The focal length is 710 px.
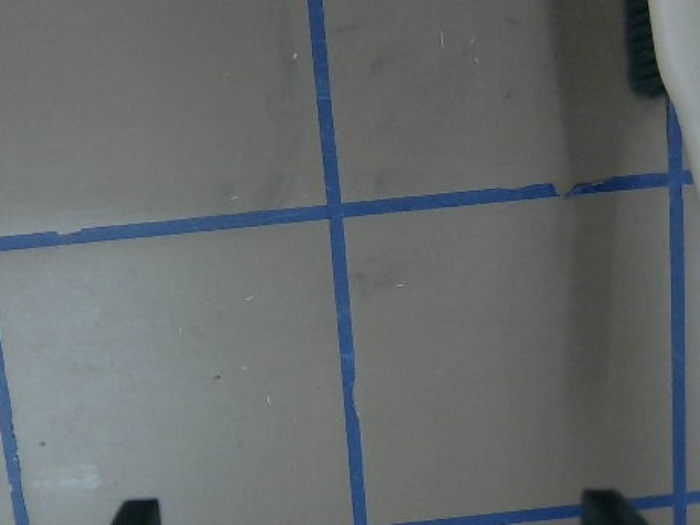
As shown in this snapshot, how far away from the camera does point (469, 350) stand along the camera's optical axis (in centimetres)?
50.8

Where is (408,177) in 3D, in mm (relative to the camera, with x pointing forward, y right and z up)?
(486, 40, 58)

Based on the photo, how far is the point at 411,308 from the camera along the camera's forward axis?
19.67 inches

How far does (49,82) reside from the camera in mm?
456

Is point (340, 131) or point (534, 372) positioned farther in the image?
point (534, 372)

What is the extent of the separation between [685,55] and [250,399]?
1.172 ft

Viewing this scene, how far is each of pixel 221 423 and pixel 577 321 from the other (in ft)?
0.86

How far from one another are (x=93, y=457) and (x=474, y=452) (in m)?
0.27

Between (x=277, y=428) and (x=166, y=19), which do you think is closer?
(x=166, y=19)

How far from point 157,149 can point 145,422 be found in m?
0.19

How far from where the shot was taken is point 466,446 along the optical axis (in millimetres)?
518

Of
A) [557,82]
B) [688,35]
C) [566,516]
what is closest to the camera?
[688,35]

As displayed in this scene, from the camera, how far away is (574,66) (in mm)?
484

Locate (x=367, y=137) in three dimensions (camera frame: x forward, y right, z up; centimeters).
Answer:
(48.0, 1.2, 8.5)

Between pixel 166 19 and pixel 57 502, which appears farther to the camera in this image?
pixel 57 502

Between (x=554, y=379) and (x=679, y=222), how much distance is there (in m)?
0.14

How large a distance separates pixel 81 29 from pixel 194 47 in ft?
0.24

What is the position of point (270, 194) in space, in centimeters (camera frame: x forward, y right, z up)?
(47.9, -5.5, 4.7)

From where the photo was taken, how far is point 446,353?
507mm

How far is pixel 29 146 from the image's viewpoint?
461mm

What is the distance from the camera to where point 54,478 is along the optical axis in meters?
0.49

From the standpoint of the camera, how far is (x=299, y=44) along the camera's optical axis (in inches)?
18.37

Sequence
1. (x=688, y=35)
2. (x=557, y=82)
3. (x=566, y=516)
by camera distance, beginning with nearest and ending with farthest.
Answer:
(x=688, y=35), (x=557, y=82), (x=566, y=516)
